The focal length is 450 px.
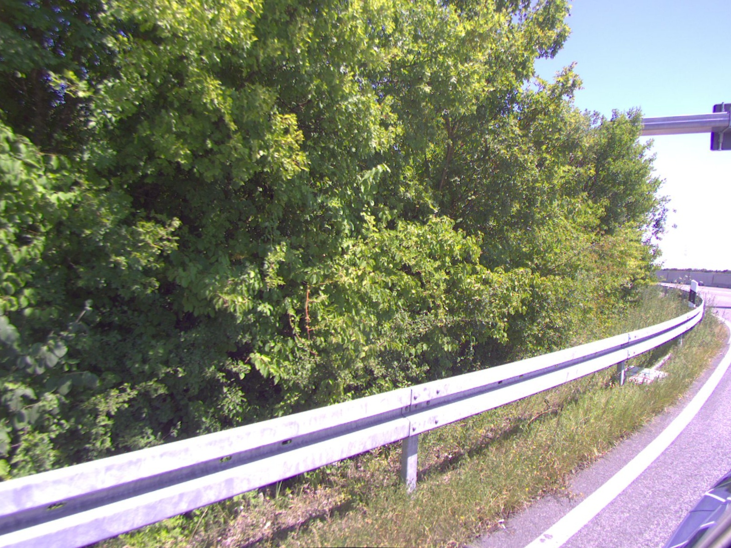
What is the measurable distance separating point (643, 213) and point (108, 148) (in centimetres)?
1575

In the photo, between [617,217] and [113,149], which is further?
[617,217]

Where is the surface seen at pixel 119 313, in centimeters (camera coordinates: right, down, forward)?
(-163, 25, 296)

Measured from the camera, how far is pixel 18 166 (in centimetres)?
242

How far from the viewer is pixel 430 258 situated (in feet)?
14.5

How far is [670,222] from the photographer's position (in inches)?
614

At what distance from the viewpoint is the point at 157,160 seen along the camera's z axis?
2855 millimetres

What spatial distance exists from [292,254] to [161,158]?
1207mm

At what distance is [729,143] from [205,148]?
2511cm

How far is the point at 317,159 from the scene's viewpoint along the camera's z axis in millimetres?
3385

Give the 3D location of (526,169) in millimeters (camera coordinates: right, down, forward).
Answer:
(2535, -1590, 7190)

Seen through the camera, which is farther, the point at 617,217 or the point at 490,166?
the point at 617,217

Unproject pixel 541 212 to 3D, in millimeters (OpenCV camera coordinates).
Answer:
(2380, -798, 6183)

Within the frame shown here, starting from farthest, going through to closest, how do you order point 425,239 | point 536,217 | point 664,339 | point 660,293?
point 660,293, point 664,339, point 536,217, point 425,239

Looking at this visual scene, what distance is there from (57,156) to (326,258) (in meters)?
1.76

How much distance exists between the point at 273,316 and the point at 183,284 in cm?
77

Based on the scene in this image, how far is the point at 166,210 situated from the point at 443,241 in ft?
8.21

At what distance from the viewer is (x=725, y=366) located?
742 centimetres

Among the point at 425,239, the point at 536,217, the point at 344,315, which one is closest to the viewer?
the point at 344,315

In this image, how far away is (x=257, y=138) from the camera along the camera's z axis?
257 cm

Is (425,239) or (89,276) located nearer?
(89,276)

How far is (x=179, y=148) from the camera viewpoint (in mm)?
2368

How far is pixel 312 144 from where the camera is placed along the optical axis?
305cm
